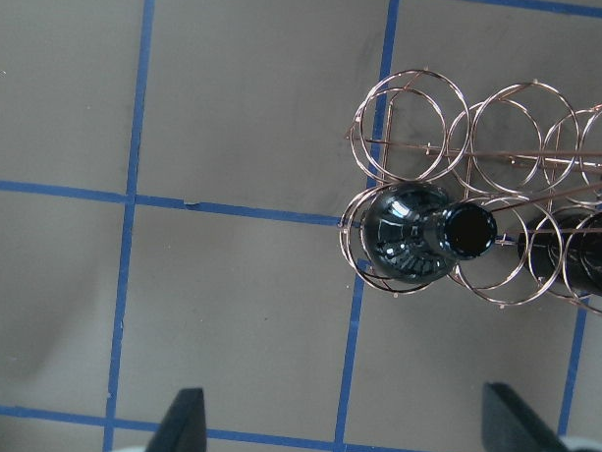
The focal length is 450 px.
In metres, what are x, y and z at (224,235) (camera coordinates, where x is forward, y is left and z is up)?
(0.471, 0.079, -0.010)

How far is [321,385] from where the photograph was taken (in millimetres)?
482

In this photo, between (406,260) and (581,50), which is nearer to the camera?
(406,260)

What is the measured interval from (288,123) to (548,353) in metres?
0.366

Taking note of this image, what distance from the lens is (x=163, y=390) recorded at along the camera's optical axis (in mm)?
484

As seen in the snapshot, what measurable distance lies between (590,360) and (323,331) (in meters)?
0.287

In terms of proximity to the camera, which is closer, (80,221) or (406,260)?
(406,260)

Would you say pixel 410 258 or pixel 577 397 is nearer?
pixel 410 258

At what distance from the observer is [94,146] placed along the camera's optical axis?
1.527ft

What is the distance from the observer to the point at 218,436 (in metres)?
0.487

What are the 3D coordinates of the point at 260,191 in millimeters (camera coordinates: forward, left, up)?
(467, 41, 36)

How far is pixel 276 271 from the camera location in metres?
0.473

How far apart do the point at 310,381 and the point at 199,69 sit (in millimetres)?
343

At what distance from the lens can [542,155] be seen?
0.453 meters

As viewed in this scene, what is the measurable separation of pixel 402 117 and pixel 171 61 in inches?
9.44

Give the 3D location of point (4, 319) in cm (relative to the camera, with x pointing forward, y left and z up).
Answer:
(48.1, 31.1, -9.9)

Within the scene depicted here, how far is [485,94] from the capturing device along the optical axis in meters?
0.457

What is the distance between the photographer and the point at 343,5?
45.1 centimetres

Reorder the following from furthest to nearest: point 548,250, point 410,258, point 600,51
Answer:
point 600,51 > point 548,250 > point 410,258

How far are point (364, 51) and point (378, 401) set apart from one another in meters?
0.364

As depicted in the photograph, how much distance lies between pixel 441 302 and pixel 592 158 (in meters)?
0.216

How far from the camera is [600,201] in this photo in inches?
16.61

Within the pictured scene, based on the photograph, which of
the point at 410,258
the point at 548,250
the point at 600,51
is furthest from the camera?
the point at 600,51
